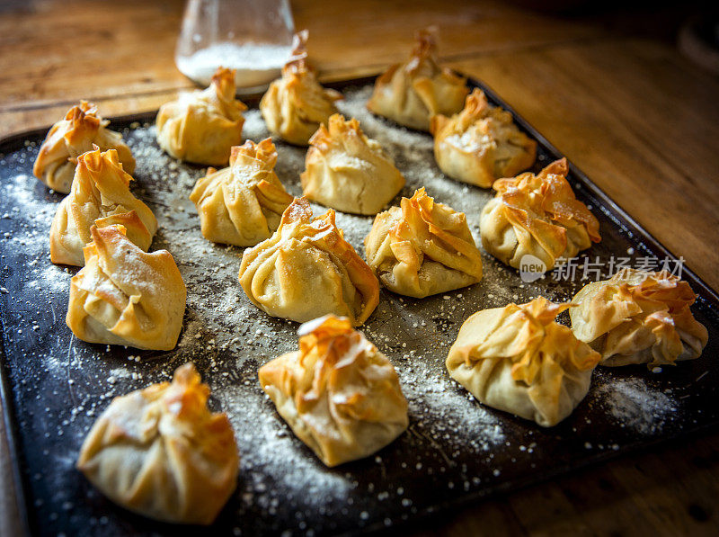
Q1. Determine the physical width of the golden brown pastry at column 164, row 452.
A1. about 6.6 cm

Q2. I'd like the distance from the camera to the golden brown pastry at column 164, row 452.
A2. about 40.3 cm

